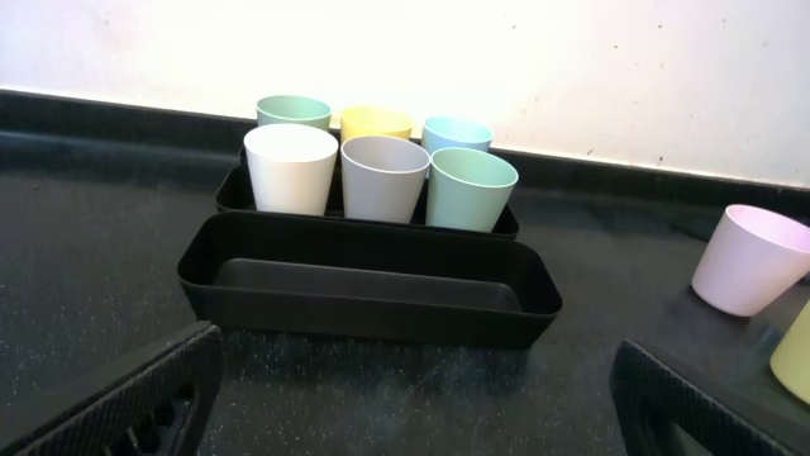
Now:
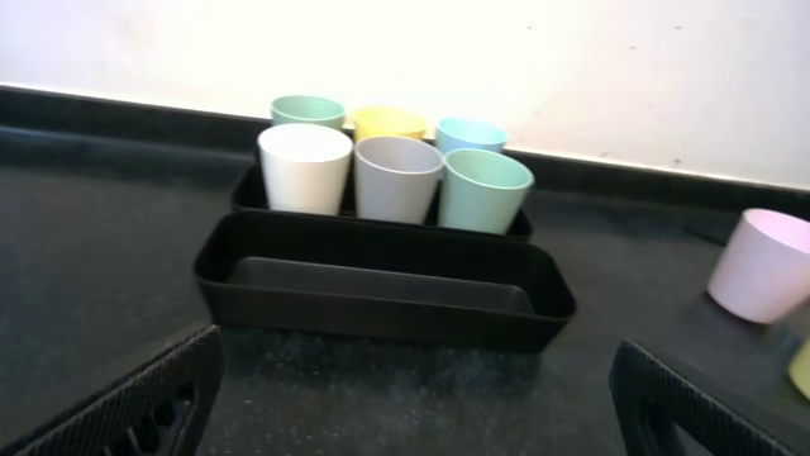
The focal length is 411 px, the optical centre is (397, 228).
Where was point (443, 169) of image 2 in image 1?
[429, 168]
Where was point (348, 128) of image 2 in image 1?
[334, 128]
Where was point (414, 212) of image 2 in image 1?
[401, 211]
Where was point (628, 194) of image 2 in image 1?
[613, 191]
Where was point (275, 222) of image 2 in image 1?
[261, 223]
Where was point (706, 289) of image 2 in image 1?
[691, 284]
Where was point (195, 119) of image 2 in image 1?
[180, 120]
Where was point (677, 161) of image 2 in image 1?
[661, 158]
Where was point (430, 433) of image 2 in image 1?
[419, 432]
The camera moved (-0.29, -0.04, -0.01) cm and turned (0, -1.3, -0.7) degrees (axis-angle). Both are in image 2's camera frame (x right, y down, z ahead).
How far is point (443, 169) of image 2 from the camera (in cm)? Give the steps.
Same point in image 1: (429, 168)
Lens distortion: small
Without the rotation = (429, 168) rotated by (0, 1.3, 0.7) degrees = (439, 168)
Disparity in x = 439 - 443 = -4 px, too small to triangulate
Depth by eye ≈ 38.3 cm
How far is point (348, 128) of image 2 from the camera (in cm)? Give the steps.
Same point in image 1: (334, 128)
Lens distortion: small
Without the rotation = (334, 128) rotated by (0, 1.3, 0.7) degrees = (345, 128)
Disparity in x = 345 - 348 = -3 px, too small to triangulate
Depth by eye ≈ 48.8 cm
